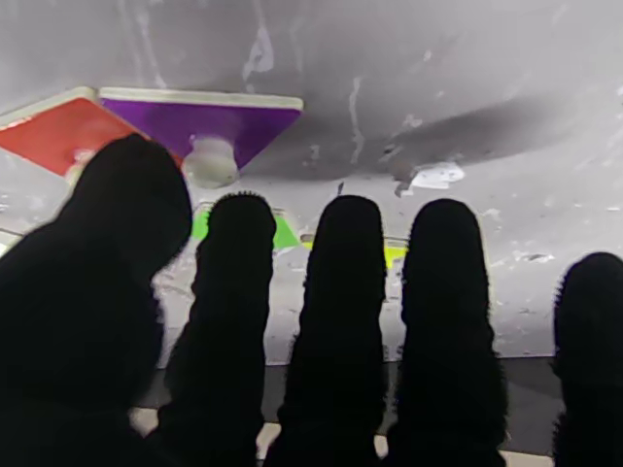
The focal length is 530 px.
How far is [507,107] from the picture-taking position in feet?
0.388

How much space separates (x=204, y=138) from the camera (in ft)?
0.423

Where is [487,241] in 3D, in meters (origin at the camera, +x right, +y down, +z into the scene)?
(0.063, 0.003, 0.197)

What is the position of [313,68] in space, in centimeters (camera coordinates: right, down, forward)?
(0.0, -3.3, 10.8)

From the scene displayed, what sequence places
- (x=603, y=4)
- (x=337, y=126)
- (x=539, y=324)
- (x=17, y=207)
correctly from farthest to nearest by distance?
(x=539, y=324) > (x=17, y=207) > (x=337, y=126) > (x=603, y=4)

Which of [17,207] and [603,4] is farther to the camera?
[17,207]

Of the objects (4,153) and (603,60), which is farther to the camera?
(4,153)

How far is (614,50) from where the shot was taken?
10.0cm

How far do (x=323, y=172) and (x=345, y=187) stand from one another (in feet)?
0.040

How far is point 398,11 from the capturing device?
0.304 ft

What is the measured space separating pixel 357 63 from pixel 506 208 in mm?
85

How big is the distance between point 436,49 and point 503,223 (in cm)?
9.4

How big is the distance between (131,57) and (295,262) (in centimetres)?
14.7

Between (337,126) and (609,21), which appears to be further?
(337,126)

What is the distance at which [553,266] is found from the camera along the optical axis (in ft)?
0.725

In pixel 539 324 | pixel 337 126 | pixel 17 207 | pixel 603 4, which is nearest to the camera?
pixel 603 4

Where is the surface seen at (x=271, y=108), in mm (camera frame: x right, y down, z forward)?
(-9, -28, 118)

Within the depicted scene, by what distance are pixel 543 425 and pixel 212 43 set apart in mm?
430

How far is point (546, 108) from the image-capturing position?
0.118 meters

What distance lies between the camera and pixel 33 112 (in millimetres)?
122

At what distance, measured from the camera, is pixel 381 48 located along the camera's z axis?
102mm

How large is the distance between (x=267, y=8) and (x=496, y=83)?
49 mm

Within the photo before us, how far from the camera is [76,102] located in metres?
0.117
